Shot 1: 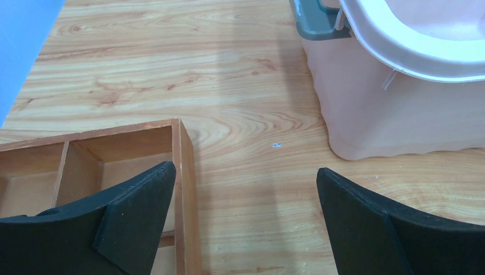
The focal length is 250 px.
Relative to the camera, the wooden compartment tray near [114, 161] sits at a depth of 23.0 centimeters.
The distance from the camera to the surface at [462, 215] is 19.9 centimeters.
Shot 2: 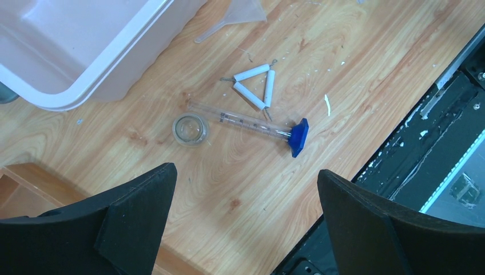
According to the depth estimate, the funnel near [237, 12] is 36.7 centimeters from the camera.
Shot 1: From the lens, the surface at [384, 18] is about 9.9 centimeters away.
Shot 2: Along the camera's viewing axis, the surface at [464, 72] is 41.7 centimeters out.
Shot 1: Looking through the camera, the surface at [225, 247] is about 19.4 centimeters away.
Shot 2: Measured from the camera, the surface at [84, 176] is 34.0 centimeters away.
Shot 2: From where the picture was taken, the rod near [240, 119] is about 36.0 centimeters away.
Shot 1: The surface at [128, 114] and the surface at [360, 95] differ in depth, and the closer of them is the surface at [360, 95].
